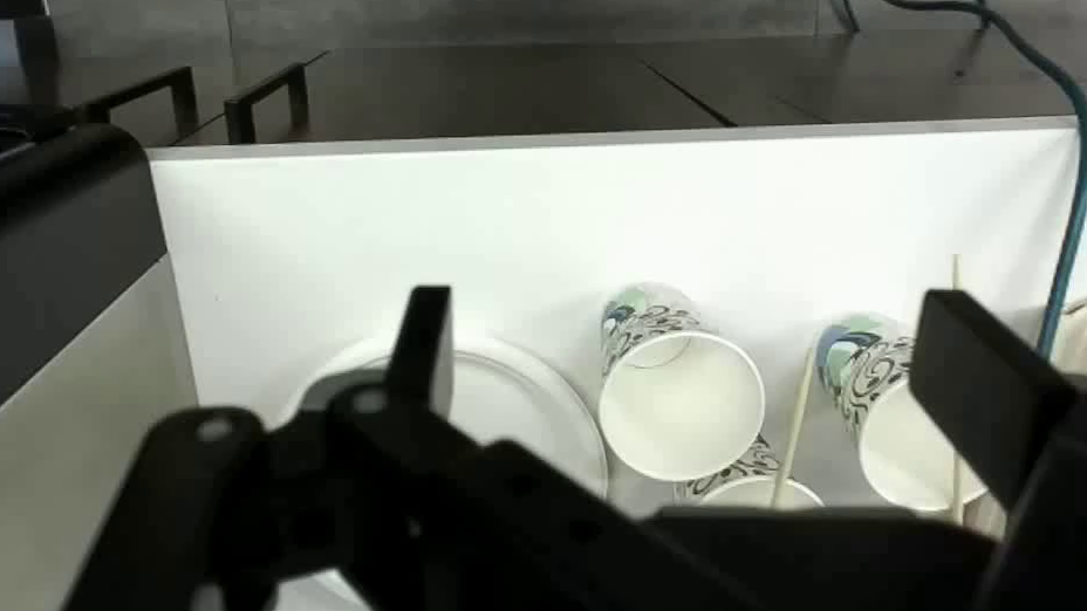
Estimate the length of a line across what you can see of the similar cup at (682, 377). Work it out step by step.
Physical size ≈ 10.4 cm
Opposite edges: (678, 481), (686, 296)
Size in pixels = √((686 − 678)² + (481 − 296)²) = 185 px
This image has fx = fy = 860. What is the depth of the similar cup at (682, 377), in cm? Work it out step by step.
Distance = focal length × physical size / size in pixels = 860 × 10.4 / 185 = 48.3 cm
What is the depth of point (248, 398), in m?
0.568
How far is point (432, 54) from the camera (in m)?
1.225
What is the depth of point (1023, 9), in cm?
136.4
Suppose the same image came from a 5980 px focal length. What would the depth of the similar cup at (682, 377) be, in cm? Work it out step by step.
Distance = focal length × physical size / size in pixels = 5980 × 10.4 / 185 = 336.2 cm
